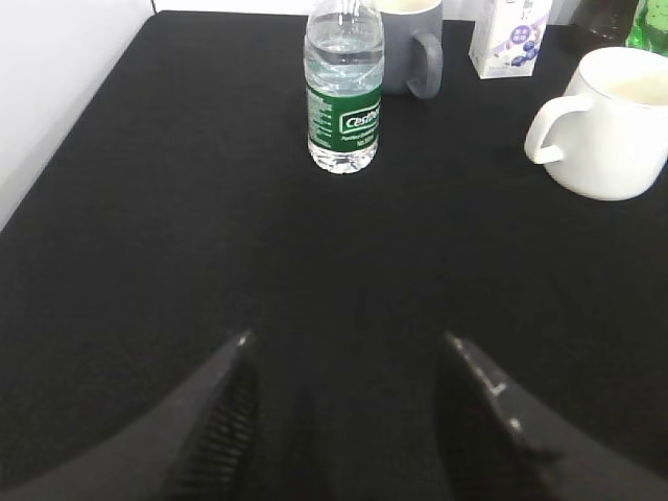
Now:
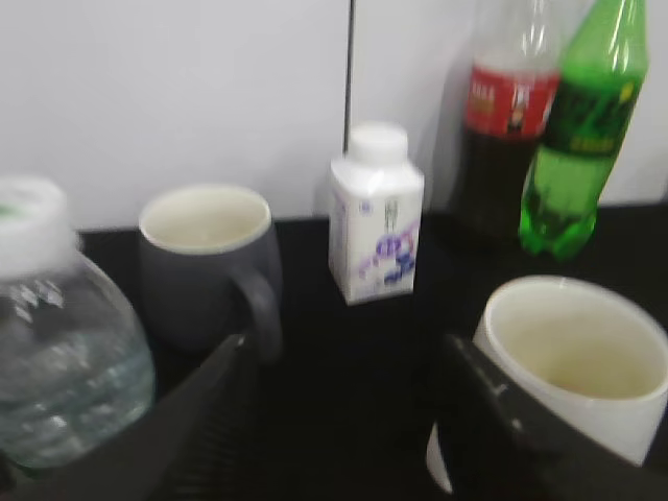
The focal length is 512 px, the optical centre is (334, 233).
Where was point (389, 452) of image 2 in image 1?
[499, 151]
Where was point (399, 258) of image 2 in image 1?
[526, 47]
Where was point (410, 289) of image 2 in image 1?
[529, 73]
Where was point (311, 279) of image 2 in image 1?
[455, 61]
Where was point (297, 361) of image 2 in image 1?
[444, 104]
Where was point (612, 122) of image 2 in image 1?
out of view
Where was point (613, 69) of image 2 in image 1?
out of view
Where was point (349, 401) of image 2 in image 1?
[476, 126]
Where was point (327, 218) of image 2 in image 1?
[473, 21]
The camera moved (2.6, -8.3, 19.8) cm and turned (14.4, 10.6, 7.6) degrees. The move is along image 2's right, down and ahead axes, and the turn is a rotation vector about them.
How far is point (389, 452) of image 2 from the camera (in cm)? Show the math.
In image 1: (499, 151)
Lens distortion: small
With the camera's turn undone = (499, 151) rotated by (-14.4, -10.6, -7.6) degrees = (395, 267)
Disparity in y = 267 - 452 = -185 px
Pixels from centre = 267 - 233 = 34 px
Depth = (focal length * move down - pixels from centre * move ahead) / disparity = (512 * (-8.3) - 34 * 19.8) / (-185) = (-4249.6 - 673.2) / (-185) = -4922.8 / (-185) = 26.6 cm
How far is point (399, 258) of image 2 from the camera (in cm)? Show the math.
In image 1: (526, 47)
Lens distortion: small
With the camera's turn undone = (526, 47) rotated by (-14.4, -10.6, -7.6) degrees = (401, 173)
Disparity in y = 173 - 258 = -85 px
Pixels from centre = 173 - 233 = -60 px
Depth = (focal length * move down - pixels from centre * move ahead) / disparity = (512 * (-8.3) - (-60) * 19.8) / (-85) = (-4249.6 - (-1188)) / (-85) = -3061.6 / (-85) = 36.0 cm
